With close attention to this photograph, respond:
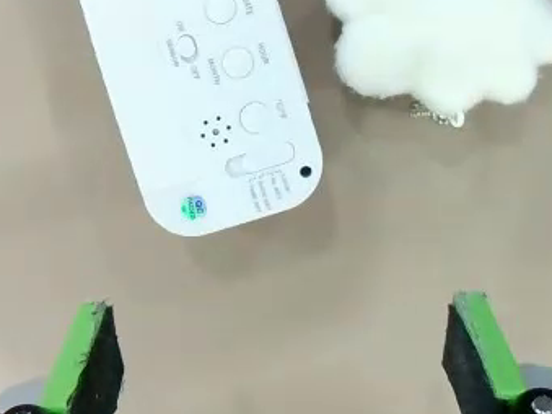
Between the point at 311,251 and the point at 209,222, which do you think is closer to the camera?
the point at 209,222

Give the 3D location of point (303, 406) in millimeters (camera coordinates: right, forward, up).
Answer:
(14, 294, -103)

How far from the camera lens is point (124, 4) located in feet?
0.67

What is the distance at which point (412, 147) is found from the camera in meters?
0.26

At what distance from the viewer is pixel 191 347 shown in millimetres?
288

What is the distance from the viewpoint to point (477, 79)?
221 mm

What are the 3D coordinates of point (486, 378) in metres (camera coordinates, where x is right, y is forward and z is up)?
(0.042, 0.110, -0.035)

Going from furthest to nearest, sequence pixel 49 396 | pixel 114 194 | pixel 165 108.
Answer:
pixel 114 194
pixel 165 108
pixel 49 396

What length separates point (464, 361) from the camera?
4.91 inches

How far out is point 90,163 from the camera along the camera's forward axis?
10.53 inches

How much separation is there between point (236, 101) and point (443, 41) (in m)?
0.08

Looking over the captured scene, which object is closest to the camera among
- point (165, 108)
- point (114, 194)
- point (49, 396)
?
point (49, 396)

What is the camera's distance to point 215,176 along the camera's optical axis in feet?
0.71

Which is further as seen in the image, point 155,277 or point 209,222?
point 155,277

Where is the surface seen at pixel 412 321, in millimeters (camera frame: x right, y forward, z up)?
(67, 283, -57)

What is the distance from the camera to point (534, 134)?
262 millimetres

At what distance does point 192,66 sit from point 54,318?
157 mm

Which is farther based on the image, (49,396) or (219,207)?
(219,207)

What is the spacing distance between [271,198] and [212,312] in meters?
0.09

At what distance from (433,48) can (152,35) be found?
0.350ft

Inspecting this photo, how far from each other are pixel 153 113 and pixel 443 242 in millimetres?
148

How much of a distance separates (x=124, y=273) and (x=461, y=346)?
191 millimetres

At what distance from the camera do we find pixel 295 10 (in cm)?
25.0
